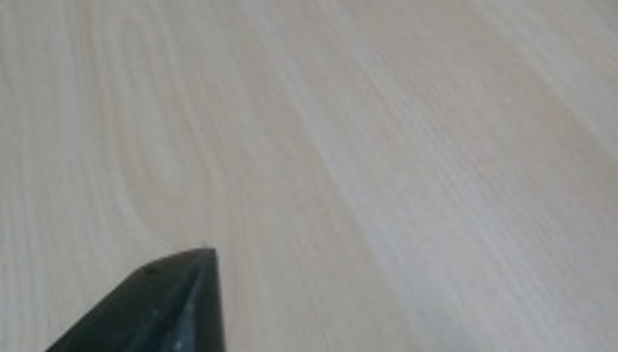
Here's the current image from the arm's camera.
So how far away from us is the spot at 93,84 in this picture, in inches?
It's 10.1 in away.
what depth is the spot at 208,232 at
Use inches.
Close to 7.9 in.
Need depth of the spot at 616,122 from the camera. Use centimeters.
It's 20.0 cm away.
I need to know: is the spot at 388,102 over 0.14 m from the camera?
yes
